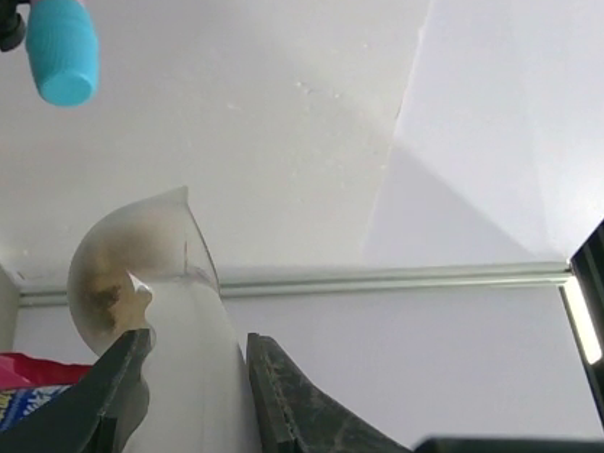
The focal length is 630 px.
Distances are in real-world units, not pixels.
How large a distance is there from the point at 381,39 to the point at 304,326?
53.8cm

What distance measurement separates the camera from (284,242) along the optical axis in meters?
1.011

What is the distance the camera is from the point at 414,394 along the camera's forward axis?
1.031 meters

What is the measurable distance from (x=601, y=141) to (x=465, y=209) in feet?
0.639

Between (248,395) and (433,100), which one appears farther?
(433,100)

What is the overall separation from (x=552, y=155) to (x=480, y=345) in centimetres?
35.2

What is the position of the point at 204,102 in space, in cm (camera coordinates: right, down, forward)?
(-11.4, -14.4, 72.7)

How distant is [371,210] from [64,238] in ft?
1.536

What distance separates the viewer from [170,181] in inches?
33.11

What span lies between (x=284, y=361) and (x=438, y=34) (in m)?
0.632

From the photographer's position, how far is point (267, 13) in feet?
2.096

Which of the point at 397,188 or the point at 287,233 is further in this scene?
the point at 287,233

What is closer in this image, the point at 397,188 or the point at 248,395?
the point at 248,395

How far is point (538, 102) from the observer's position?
31.80 inches

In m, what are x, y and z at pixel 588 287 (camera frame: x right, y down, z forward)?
(1.424, 0.315, 3.382)

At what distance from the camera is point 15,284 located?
3.227 feet

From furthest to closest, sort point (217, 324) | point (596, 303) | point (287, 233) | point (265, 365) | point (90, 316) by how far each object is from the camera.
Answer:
point (596, 303), point (287, 233), point (90, 316), point (217, 324), point (265, 365)

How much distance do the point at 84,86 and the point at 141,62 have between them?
0.982 ft

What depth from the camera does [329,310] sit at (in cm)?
109.9

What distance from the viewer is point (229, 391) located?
12.2 centimetres

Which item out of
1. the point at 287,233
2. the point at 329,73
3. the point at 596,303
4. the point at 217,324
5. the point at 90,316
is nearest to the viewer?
the point at 217,324

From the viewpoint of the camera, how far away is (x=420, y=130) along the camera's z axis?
2.696 feet

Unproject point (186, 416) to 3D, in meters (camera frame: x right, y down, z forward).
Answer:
(-0.022, 0.036, 0.114)
